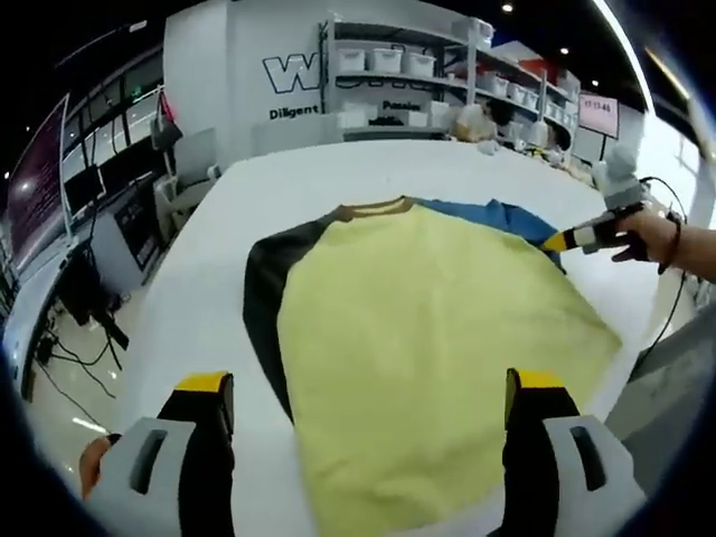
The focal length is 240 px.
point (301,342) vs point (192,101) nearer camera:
Point (301,342).
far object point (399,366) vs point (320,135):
Point (320,135).
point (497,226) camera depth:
35.6 cm.
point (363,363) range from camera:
18.6 cm.
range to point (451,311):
22.6 cm.
